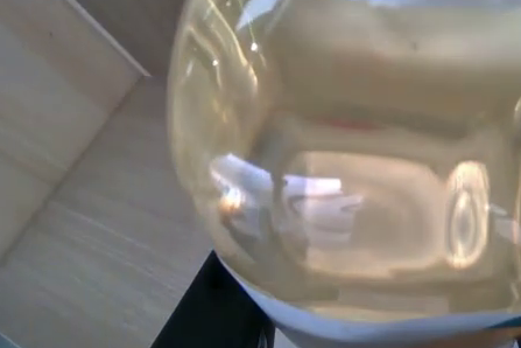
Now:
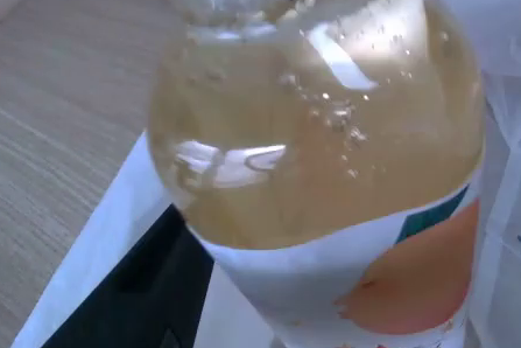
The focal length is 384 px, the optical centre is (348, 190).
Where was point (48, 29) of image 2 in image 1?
[122, 160]
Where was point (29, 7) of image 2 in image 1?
[106, 143]
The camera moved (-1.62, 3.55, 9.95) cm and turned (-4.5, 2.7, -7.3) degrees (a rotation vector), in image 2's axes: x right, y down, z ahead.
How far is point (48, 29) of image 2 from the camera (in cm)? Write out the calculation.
In image 1: (122, 160)
Lens distortion: small
Without the rotation = (122, 160) rotated by (4.5, -2.7, 7.3) degrees = (102, 97)
Parallax in y = 97 - 29 = 68 px
Pixels from centre = 97 - 190 = -93 px
Depth = (focal length * move down - pixels from centre * move ahead) / parallax = (384 * 3.55 - (-93) * 9.95) / 68 = (1363.2 - (-925.35)) / 68 = 2288.55 / 68 = 33.7 cm
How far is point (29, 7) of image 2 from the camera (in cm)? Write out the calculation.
In image 1: (106, 143)
Lens distortion: small
Without the rotation = (106, 143) rotated by (4.5, -2.7, 7.3) degrees = (86, 77)
Parallax in y = 77 - 7 = 70 px
Pixels from centre = 77 - 190 = -113 px
Depth = (focal length * move down - pixels from centre * move ahead) / parallax = (384 * 3.55 - (-113) * 9.95) / 70 = (1363.2 - (-1124.35)) / 70 = 2487.55 / 70 = 35.5 cm
